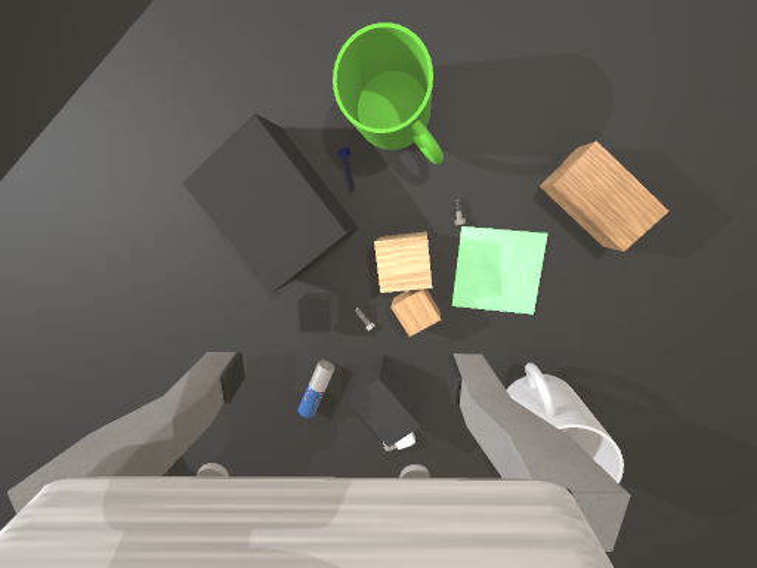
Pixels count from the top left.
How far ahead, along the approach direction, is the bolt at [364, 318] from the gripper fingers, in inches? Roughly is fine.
I'd say 11 inches.
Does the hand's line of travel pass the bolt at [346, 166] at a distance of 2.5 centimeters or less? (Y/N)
N
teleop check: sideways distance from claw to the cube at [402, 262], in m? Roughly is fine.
Best guess: 0.04 meters to the right.
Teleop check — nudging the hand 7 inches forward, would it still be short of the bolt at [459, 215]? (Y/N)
Y
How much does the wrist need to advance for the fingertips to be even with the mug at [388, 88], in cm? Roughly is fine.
The mug at [388, 88] is 31 centimeters ahead.
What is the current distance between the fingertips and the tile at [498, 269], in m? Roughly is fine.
My estimate: 0.31 meters.
